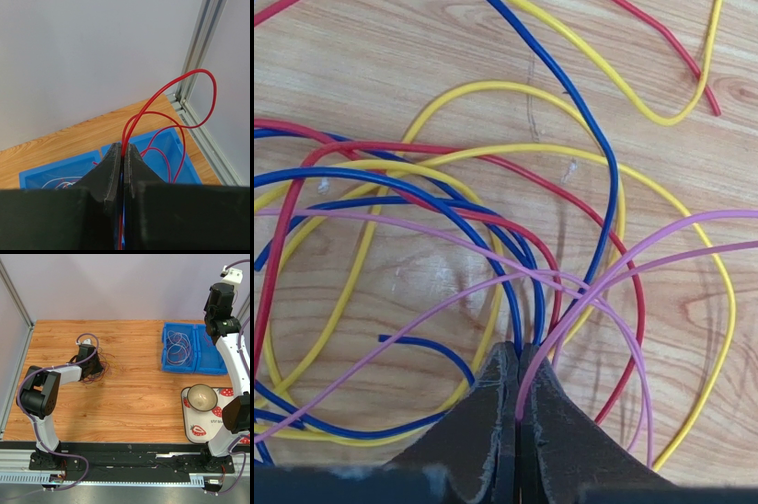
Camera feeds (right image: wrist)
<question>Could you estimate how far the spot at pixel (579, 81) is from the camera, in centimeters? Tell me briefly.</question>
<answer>In camera coordinates, the spot at pixel (579, 81) has a depth of 16 cm.</answer>
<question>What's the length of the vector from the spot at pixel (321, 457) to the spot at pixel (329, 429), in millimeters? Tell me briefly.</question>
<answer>Between the spot at pixel (321, 457) and the spot at pixel (329, 429), the distance is 9 mm.</answer>
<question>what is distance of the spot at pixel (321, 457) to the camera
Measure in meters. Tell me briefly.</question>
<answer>From the viewpoint of this photo, the spot at pixel (321, 457) is 0.15 m away.</answer>
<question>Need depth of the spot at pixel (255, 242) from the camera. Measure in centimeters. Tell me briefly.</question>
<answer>Along the camera's viewing axis, the spot at pixel (255, 242) is 14 cm out.</answer>
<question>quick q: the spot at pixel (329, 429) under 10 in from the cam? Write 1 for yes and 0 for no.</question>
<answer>1</answer>
